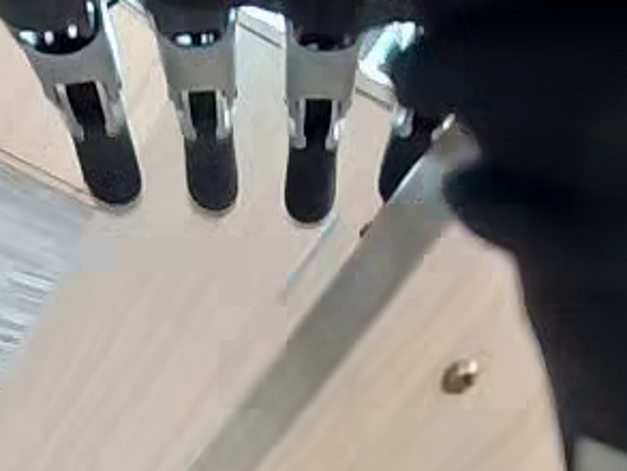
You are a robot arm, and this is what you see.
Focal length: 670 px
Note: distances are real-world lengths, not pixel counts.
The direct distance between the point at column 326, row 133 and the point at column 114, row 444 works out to 60.0 cm.
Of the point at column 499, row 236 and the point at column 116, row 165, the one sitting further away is the point at column 116, row 165.
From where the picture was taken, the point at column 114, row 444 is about 67.7 cm away.
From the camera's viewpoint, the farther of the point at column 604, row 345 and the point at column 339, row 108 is the point at column 339, row 108.
